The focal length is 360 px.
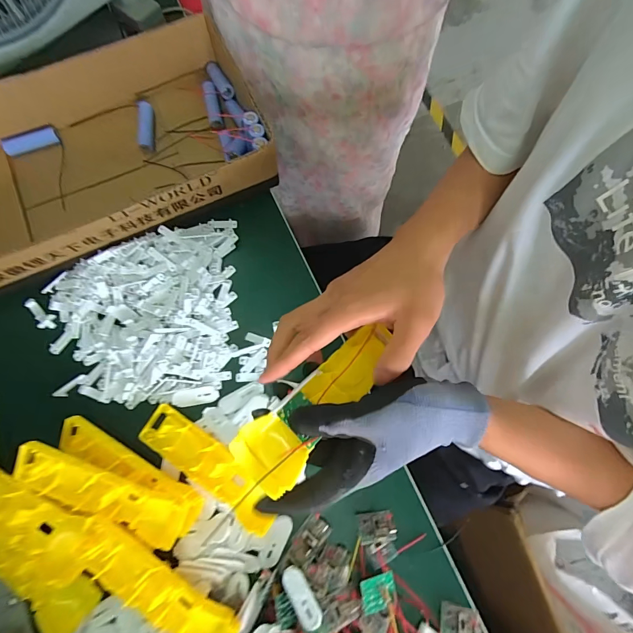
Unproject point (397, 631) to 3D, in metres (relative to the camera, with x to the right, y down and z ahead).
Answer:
(0.075, 0.293, 0.333)

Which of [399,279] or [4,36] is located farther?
[4,36]

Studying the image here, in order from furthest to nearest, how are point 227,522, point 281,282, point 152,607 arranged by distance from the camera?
point 281,282, point 227,522, point 152,607

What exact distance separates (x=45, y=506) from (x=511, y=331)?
1.503ft

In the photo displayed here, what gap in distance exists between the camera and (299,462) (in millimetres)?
254

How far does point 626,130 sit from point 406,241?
0.466ft

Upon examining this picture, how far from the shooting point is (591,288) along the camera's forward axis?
0.768 feet

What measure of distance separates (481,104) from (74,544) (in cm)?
53.9

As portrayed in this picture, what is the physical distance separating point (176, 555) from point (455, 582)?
277 millimetres

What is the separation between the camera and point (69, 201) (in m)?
0.45

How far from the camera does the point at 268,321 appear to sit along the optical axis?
429 mm

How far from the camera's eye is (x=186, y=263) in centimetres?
41.7

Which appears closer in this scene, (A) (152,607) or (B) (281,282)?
(A) (152,607)

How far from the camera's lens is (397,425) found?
0.24 metres

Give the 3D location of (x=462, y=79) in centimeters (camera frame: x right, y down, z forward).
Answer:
(53.4, -86.5, 131.2)

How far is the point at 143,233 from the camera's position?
42.1 cm

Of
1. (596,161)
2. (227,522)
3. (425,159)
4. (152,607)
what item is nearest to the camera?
(596,161)

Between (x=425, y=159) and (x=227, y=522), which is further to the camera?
(x=425, y=159)

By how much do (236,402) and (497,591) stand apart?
78.7cm

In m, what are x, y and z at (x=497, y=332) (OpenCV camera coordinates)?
(0.176, 0.015, 0.349)

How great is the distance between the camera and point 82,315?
0.41 meters

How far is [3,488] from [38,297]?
0.20 m

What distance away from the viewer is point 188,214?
0.43 metres
